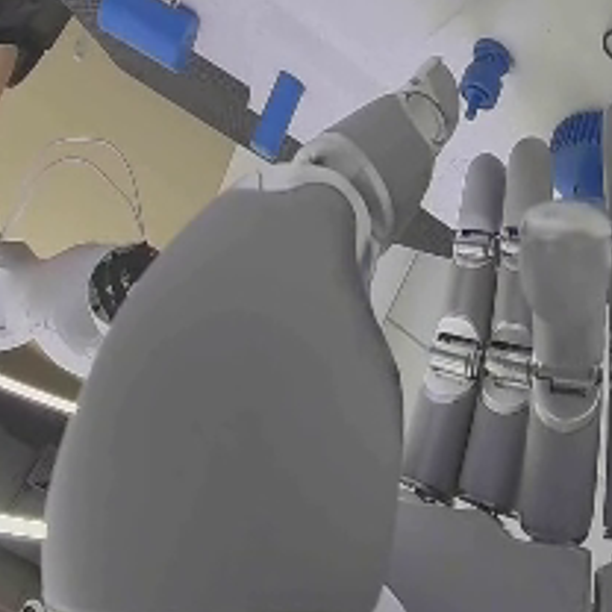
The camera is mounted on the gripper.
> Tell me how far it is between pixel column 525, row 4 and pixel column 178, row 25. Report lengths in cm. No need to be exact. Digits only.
20
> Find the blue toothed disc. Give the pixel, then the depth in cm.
column 584, row 160, 10 cm
